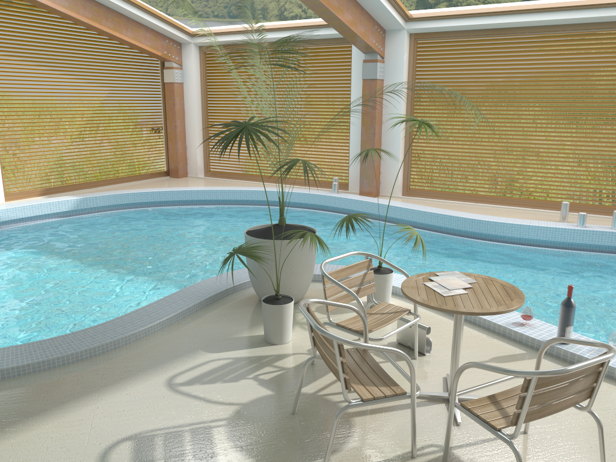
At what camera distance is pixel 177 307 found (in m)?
4.54

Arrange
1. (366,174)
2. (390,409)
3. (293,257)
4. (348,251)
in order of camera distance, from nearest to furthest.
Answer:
1. (390,409)
2. (293,257)
3. (348,251)
4. (366,174)

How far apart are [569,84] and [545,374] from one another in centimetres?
801

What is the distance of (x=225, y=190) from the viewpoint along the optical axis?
1062 centimetres

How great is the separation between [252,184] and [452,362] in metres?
9.01

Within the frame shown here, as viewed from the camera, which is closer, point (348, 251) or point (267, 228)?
point (267, 228)

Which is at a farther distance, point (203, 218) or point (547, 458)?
point (203, 218)

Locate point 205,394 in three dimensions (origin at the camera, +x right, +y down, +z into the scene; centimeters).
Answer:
(-64, 103, 335)

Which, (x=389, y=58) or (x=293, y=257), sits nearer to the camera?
(x=293, y=257)

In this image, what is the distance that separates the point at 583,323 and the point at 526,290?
3.11ft

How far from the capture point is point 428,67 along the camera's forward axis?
9937mm

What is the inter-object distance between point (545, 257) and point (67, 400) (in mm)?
6237

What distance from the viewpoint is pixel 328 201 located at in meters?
10.1

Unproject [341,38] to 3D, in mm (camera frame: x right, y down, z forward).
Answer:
(664, -3764, 10415)

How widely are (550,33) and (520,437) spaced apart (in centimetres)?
765

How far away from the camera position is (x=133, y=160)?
17165 millimetres

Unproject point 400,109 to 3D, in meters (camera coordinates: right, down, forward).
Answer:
(1.71, -2.26, 9.88)

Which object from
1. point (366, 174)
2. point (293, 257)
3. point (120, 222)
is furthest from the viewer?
point (366, 174)

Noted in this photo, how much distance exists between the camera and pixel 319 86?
11130 mm

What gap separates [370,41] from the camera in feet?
30.3

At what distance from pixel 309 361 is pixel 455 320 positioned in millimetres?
900

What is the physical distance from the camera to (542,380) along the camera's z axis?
7.43ft

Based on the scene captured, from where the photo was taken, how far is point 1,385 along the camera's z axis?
11.3ft
